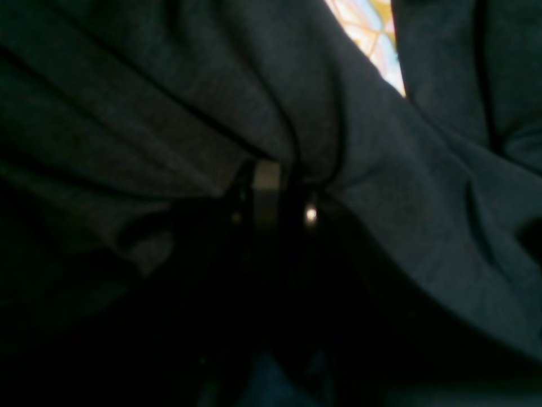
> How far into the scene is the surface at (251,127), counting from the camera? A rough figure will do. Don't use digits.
eleven centimetres
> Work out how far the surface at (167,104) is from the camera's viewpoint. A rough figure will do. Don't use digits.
eleven centimetres
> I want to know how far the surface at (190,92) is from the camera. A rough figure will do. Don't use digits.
eleven centimetres
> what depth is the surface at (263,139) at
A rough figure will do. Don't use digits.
eleven centimetres
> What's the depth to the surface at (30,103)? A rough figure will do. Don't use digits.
eleven centimetres
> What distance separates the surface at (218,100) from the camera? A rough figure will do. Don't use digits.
eleven centimetres
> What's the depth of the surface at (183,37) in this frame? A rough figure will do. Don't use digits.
eleven centimetres
